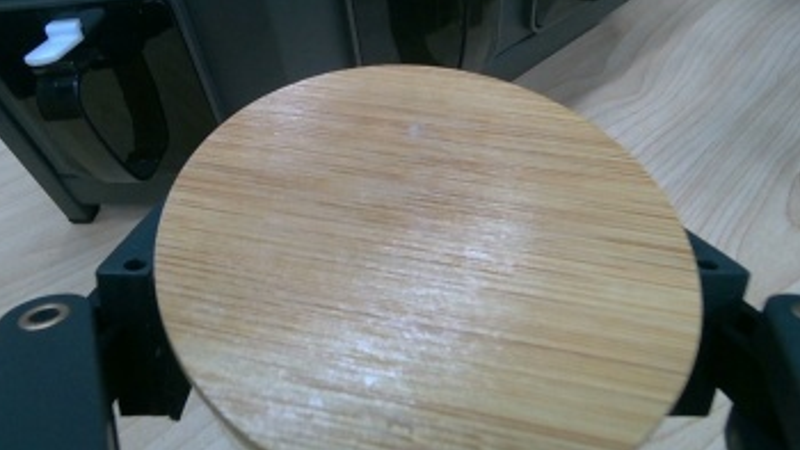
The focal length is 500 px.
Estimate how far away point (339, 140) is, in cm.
7.9
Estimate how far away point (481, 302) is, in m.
0.061
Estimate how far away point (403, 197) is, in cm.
7.2
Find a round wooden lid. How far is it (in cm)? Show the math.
Position in the image: (430, 298)
Edge pixels: (156, 259), (693, 259)
Apparent size = 693 - 156 = 537 px
Actual size ≈ 7.2 cm
Distance from the camera = focal length × actual size / apparent size = 500 × 7.2 / 537 = 6.7 cm
